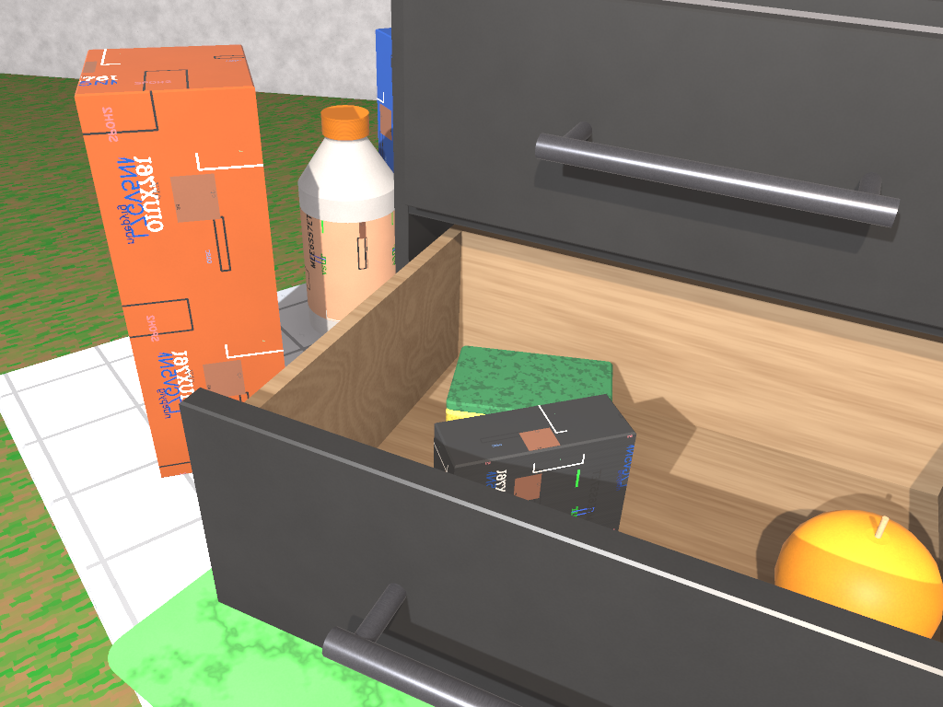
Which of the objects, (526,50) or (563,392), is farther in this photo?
(563,392)

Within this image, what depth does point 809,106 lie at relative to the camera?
33.1cm

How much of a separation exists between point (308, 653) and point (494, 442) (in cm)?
12.7

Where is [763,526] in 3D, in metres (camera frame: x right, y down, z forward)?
(0.150, 0.088, 0.423)

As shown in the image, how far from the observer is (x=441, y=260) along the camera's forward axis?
0.477 metres

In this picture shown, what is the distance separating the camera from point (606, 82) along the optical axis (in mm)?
361

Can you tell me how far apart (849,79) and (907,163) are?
0.041 meters

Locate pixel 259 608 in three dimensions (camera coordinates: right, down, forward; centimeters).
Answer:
(-9.3, 11.1, 36.0)

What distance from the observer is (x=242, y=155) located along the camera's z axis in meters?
0.372

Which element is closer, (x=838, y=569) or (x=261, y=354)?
(x=838, y=569)

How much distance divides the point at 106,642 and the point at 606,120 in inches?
45.48

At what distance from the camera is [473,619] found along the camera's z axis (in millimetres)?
299

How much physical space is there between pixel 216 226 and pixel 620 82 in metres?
0.195

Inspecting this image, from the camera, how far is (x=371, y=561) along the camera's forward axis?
30.8 centimetres

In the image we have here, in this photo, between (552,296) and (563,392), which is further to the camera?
(552,296)

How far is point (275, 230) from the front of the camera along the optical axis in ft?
7.781

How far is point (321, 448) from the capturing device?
291 mm
